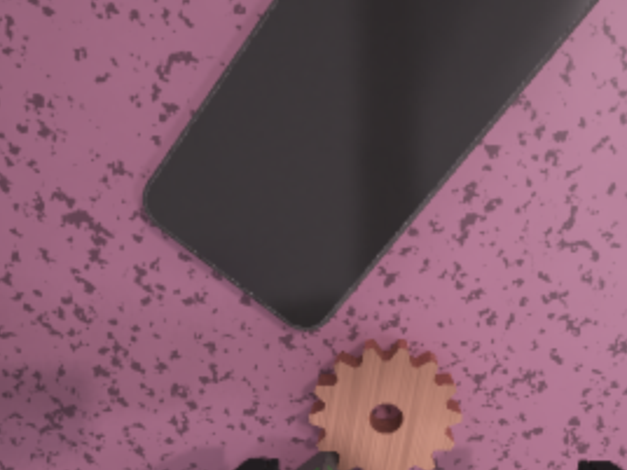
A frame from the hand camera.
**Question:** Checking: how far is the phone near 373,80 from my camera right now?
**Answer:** 0.148 m.

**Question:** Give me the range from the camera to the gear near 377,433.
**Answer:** 0.159 m.

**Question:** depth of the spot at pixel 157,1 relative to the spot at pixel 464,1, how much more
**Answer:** 0.022 m.

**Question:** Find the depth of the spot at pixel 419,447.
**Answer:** 0.157 m.

